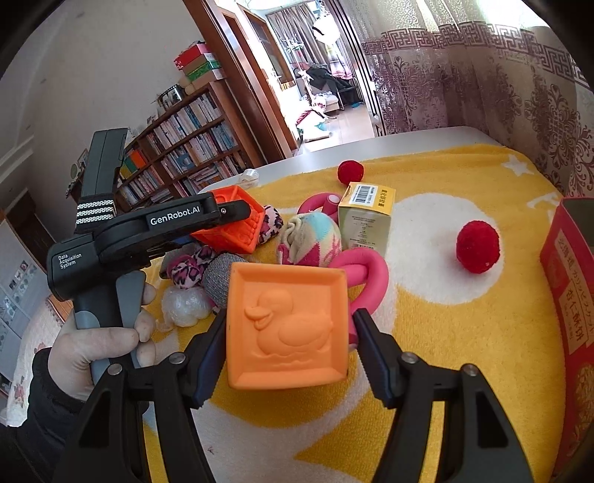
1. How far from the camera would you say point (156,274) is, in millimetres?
349 millimetres
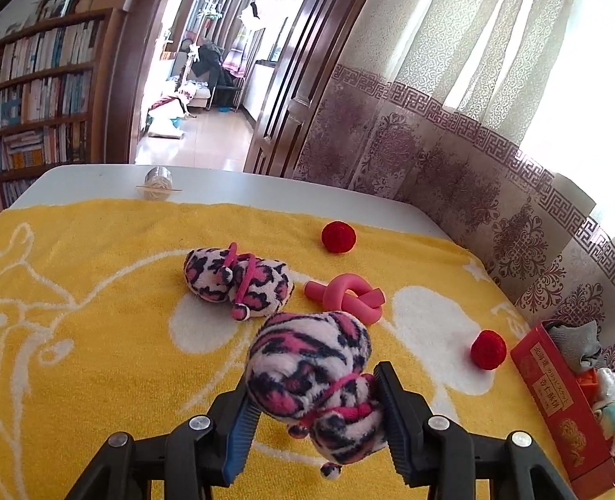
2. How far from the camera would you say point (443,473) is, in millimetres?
46 millimetres
